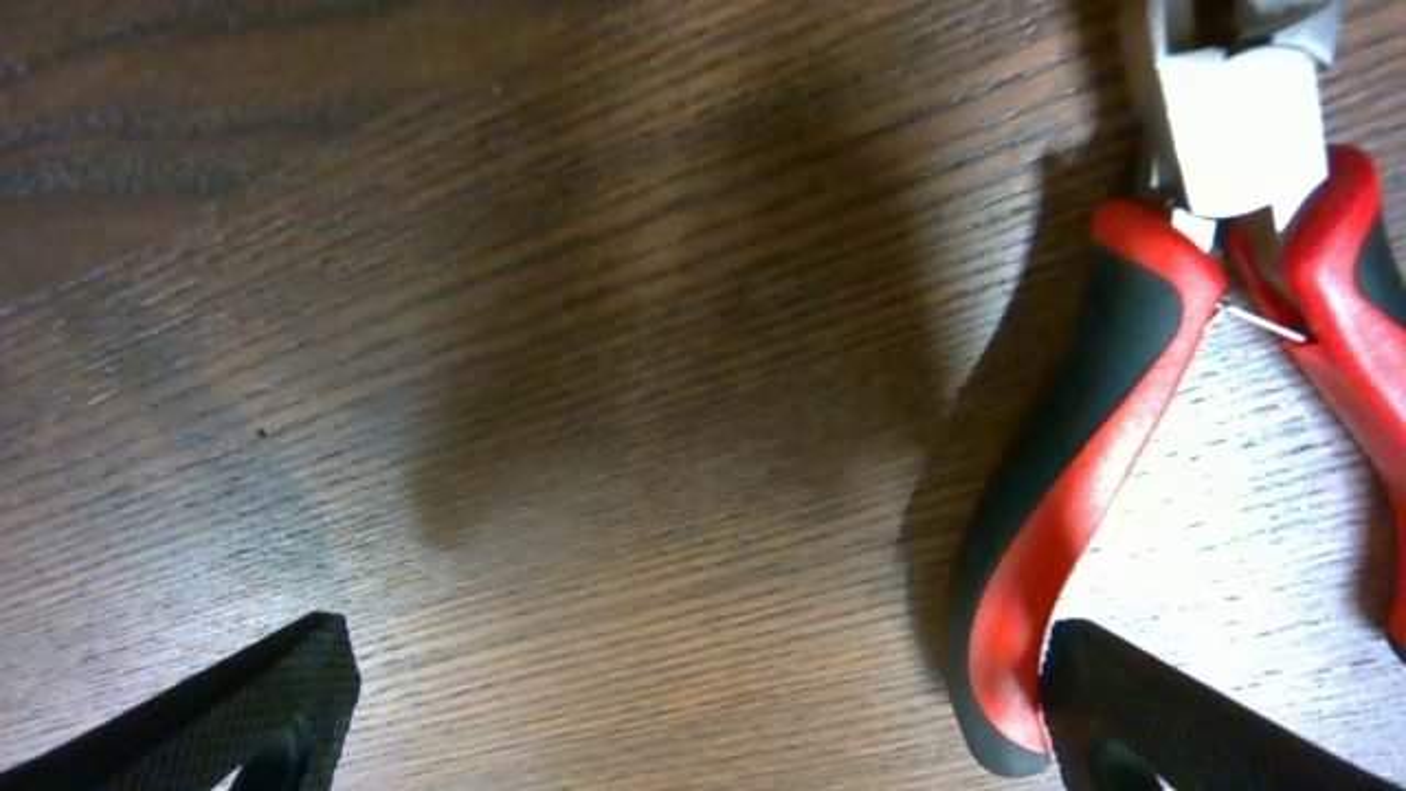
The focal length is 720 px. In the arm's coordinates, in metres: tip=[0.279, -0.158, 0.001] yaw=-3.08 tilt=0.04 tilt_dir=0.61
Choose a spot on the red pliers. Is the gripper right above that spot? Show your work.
Red pliers: at (1246, 172)
Going straight down, the gripper lands at: (698, 592)
Gap right in the image ≈ 0.052 m
Gap up in the image ≈ 0.062 m
Image right, in the arm's axes = (cos(yaw), sin(yaw)) = (cos(-3.08), sin(-3.08)) = (-0.998, -0.062)
Image up, in the arm's axes = (-sin(yaw), cos(yaw)) = (0.062, -0.998)
Move = gap right × image right + gap up × image up = 0.052 × (-0.998, -0.062) + 0.062 × (0.062, -0.998) = (-0.048, -0.065) m
New position = tip + move = (0.279, -0.158) + (-0.048, -0.065) = (0.231, -0.223) m
Distance to move = √((-0.048)² + (-0.065)²) = 0.081 m
Lined up (within 0.02 m)? 0.081 ≥ 0.02, so no
